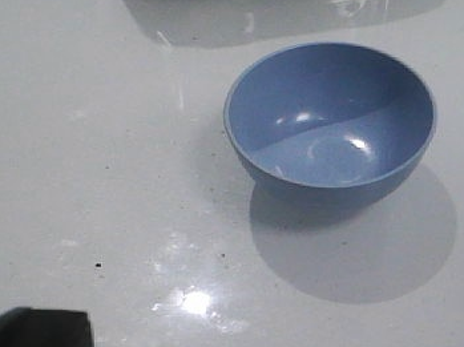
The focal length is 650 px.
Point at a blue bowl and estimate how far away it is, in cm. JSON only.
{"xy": [330, 122], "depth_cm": 47.7}
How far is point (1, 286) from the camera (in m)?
0.404
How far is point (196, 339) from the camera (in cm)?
37.8
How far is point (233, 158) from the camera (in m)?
0.468
